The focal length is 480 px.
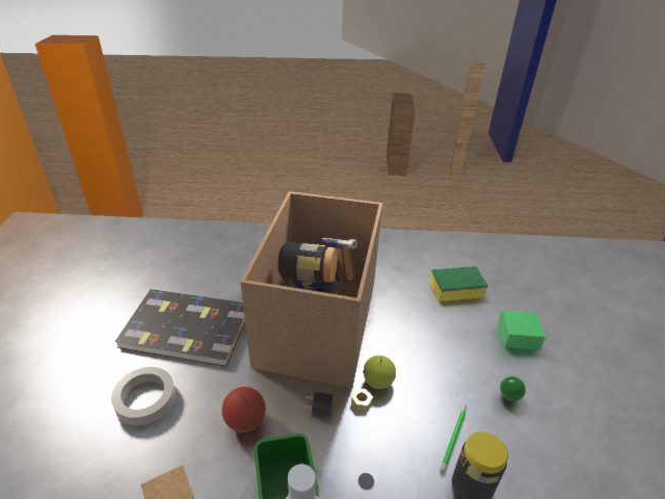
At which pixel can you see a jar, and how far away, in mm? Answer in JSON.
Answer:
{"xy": [479, 466], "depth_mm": 680}

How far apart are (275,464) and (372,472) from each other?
0.154 m

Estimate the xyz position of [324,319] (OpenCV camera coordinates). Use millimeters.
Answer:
(-14, 117, 807)

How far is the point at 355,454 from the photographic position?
0.796m

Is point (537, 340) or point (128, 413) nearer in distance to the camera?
point (128, 413)

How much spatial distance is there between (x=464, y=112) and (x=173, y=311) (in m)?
2.237

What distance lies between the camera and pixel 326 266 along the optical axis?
35.51 inches

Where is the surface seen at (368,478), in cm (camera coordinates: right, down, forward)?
(5.5, 35.9, 76.3)

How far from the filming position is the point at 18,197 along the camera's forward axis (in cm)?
198.2

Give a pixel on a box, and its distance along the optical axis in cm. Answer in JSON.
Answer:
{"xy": [521, 330], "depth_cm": 98.0}

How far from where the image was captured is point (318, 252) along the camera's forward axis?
0.910m

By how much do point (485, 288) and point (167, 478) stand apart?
74.6cm

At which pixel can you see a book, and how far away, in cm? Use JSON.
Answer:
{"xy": [184, 327], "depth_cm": 97.7}

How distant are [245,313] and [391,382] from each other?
28.8cm

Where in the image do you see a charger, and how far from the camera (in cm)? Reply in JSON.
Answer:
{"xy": [321, 403], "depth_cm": 84.4}

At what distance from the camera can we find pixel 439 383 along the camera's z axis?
3.008 feet

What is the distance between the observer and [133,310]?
1039mm

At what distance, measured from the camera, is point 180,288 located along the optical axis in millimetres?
1100

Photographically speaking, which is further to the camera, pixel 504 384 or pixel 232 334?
pixel 232 334

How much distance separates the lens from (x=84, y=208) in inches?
102.98

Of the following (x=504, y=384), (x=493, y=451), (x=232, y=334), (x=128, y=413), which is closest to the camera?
(x=493, y=451)
